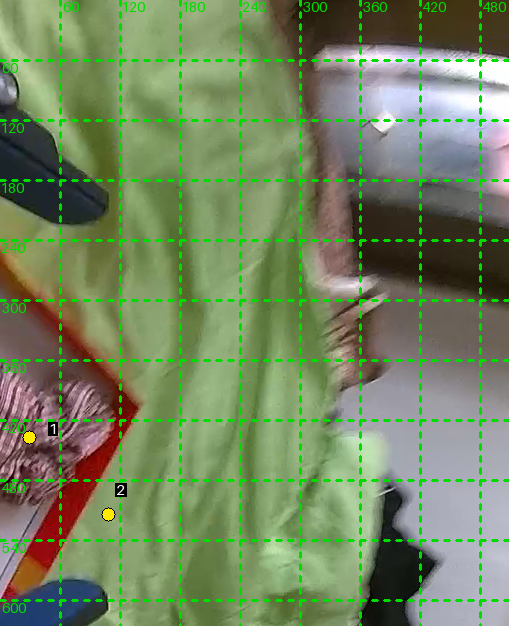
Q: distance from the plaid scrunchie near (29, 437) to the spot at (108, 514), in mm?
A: 147 mm.
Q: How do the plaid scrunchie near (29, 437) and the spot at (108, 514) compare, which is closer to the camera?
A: The plaid scrunchie near (29, 437).
